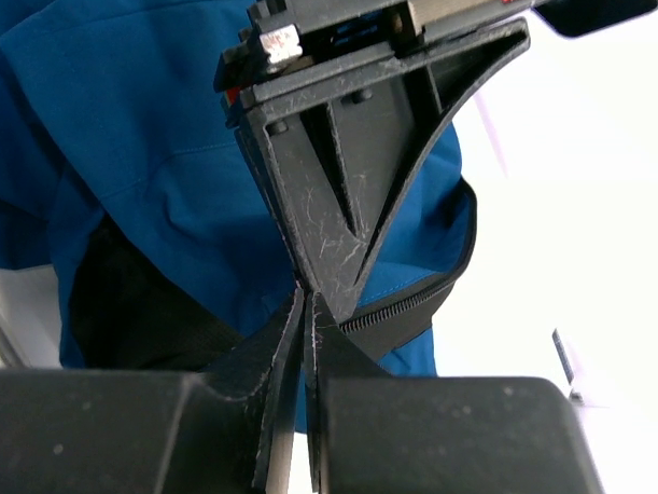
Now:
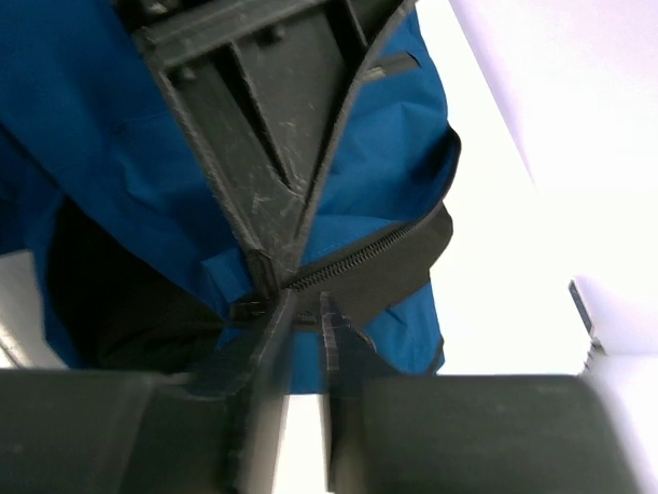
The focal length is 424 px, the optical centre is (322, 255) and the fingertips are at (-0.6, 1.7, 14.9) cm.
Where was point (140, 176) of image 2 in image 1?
[184, 206]
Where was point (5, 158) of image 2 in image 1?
[40, 173]
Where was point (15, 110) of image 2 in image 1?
[70, 133]
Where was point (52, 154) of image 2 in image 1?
[99, 178]
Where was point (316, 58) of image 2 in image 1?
[391, 119]
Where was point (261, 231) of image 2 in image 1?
[324, 275]
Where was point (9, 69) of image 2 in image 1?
[70, 95]
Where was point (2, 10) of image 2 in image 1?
[72, 41]
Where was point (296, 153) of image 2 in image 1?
[365, 203]
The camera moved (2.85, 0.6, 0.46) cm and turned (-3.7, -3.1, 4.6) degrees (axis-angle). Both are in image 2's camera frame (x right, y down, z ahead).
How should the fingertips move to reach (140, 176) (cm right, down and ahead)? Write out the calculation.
Match in image 1: (184, 206)
Lens distortion: small
Corrected for the turn = (184, 206) rotated by (3.7, 3.1, -4.6) degrees = (203, 189)
Disparity in x = 203 - 140 = 63 px
Pixels from centre = 203 - 322 = -119 px
Depth = (focal length * move right - pixels from centre * move ahead) / disparity = (424 * 2.85 - (-119) * 0.46) / 63 = (1208.4 - (-54.74)) / 63 = 1263.14 / 63 = 20.0 cm
Right of the camera = (x - centre x) * depth / focal length = (140 - 322) * 20.0 / 424 = -8.6 cm
Down from the camera = (y - centre y) * depth / focal length = (176 - 255) * 20.0 / 424 = -3.7 cm
Offset = (right, down, depth) - fingertips = (-8.6, -3.7, 20.0) - (-0.6, 1.7, 14.9) = (-8.0, -5.4, 5.1) cm
Between the fingers? no
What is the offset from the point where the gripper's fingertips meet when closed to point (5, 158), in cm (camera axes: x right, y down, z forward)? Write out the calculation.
Match in image 1: (40, 173)
Lens distortion: small
Corrected for the turn = (40, 173) rotated by (3.7, 3.1, -4.6) degrees = (62, 169)
Disparity in x = 62 - 5 = 57 px
Pixels from centre = 62 - 322 = -260 px
Depth = (focal length * move right - pixels from centre * move ahead) / disparity = (424 * 2.85 - (-260) * 0.46) / 57 = (1208.4 - (-119.6)) / 57 = 1328 / 57 = 23.3 cm
Right of the camera: about -17.7 cm
Down from the camera: about -5.4 cm
Offset = (right, down, depth) - fingertips = (-17.7, -5.4, 23.3) - (-0.6, 1.7, 14.9) = (-17.1, -7.1, 8.4) cm
Between the fingers? no
